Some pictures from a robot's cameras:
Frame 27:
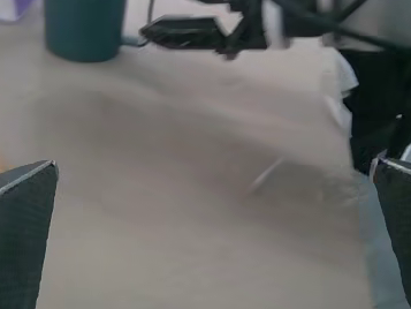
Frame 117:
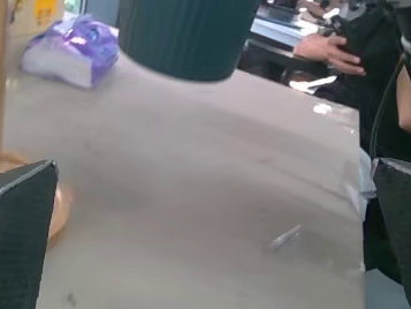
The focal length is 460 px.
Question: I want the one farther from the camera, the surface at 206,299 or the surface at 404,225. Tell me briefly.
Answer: The surface at 206,299 is further.

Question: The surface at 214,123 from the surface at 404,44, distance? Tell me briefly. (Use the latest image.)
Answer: 220 millimetres

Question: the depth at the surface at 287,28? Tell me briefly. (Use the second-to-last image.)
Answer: Maybe 321 millimetres.

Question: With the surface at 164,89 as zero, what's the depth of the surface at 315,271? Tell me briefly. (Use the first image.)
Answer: -127 millimetres.

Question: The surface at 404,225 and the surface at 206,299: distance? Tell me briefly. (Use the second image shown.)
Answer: I get 216 millimetres.

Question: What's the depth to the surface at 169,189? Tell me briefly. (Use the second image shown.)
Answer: Looks like 388 millimetres.

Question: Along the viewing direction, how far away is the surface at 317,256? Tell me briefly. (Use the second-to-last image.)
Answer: Roughly 274 millimetres.

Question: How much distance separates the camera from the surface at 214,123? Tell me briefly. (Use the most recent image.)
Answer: Approximately 542 millimetres.

